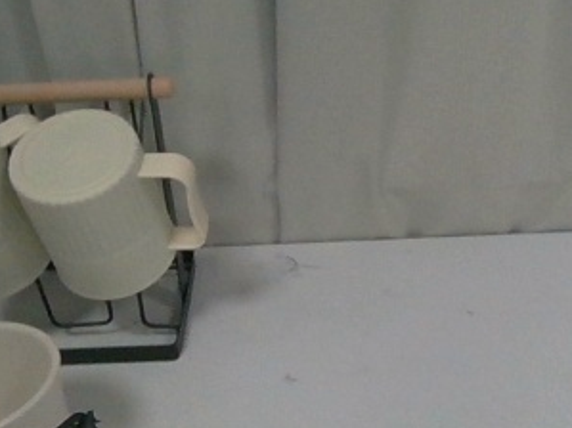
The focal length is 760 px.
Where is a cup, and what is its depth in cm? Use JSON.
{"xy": [83, 178], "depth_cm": 42.5}
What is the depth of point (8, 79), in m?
0.54
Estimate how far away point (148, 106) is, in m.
0.51
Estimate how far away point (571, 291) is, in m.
0.59
